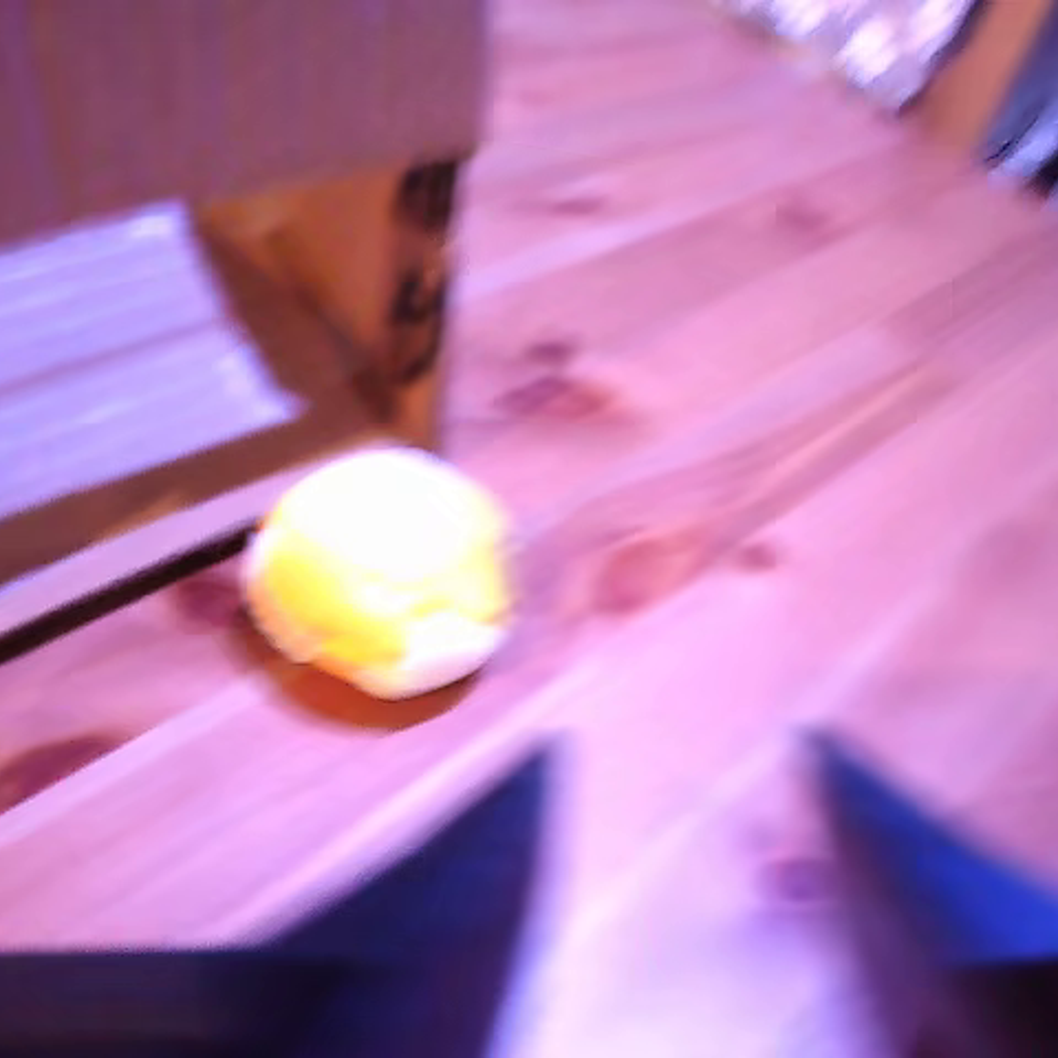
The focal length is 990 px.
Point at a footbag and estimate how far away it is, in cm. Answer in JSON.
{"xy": [382, 567], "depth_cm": 21.2}
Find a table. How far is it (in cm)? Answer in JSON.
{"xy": [924, 486], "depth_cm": 34.0}
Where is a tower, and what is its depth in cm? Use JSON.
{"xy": [192, 131], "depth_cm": 18.1}
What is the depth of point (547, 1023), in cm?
19.6
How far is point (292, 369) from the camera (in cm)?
30.3
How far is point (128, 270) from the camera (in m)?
0.318
